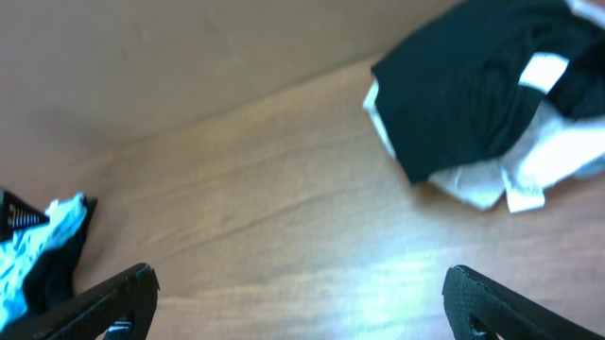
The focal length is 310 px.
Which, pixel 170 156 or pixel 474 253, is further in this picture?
pixel 170 156

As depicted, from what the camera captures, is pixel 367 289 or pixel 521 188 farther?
pixel 367 289

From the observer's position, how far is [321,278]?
432mm

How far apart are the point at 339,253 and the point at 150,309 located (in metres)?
0.369

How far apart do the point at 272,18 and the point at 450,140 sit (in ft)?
1.109

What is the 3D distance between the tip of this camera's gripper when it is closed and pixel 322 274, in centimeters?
36.0

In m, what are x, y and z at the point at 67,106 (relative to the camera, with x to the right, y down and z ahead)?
(-0.463, -0.125, 0.606)

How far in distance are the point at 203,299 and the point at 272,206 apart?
182 millimetres

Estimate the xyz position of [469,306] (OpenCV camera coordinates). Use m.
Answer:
(0.045, 0.037, 0.081)

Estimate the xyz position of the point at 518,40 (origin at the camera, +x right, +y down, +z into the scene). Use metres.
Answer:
(0.231, -0.136, 0.321)

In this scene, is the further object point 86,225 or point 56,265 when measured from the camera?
point 86,225

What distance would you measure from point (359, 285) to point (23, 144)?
2.626 feet

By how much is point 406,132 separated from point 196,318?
413mm

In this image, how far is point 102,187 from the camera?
2.307 feet

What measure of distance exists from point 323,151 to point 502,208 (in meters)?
0.271

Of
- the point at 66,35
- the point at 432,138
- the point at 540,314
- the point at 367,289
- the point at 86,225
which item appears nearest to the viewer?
the point at 540,314

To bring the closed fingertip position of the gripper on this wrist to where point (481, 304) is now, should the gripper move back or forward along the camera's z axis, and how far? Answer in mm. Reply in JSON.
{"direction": "back", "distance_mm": 19}

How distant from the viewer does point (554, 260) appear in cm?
34.7

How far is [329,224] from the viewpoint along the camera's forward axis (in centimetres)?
46.4

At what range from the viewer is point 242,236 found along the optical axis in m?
0.510

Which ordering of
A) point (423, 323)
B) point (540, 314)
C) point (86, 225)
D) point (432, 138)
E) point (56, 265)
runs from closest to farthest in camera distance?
point (540, 314) < point (432, 138) < point (423, 323) < point (56, 265) < point (86, 225)

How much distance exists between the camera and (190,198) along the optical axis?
1.932 feet

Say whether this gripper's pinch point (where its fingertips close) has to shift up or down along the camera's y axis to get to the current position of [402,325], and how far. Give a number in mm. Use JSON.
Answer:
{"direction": "down", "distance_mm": 157}

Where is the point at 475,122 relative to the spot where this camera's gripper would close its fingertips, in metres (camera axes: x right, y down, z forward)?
(0.182, -0.083, 0.219)

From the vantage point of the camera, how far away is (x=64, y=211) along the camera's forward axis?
68.2 centimetres

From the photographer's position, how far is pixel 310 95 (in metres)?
0.598

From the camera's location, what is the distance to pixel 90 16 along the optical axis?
1.482 feet
